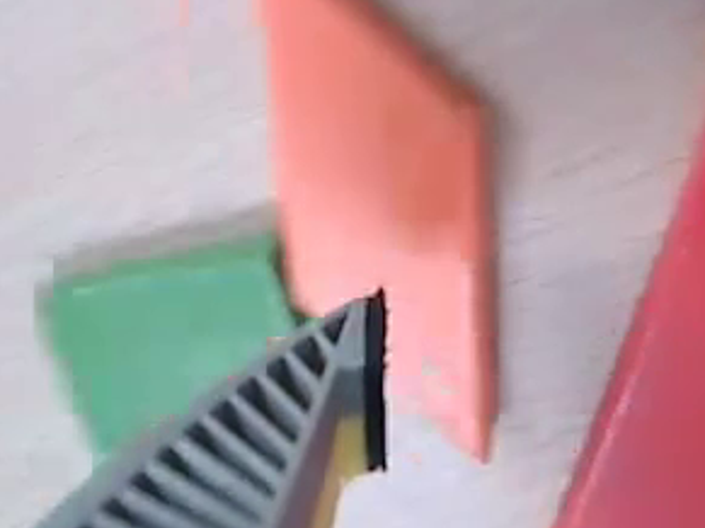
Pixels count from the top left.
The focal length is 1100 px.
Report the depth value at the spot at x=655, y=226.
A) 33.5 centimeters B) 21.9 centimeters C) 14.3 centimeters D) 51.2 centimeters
C

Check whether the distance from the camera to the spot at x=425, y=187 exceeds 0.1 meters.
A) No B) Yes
B

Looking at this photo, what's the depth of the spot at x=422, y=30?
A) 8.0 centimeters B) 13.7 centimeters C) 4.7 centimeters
B

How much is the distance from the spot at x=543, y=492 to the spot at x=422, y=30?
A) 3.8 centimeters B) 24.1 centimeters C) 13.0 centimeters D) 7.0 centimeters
D

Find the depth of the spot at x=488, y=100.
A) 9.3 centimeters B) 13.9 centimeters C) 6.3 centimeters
B

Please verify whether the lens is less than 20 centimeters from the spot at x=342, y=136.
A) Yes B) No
A

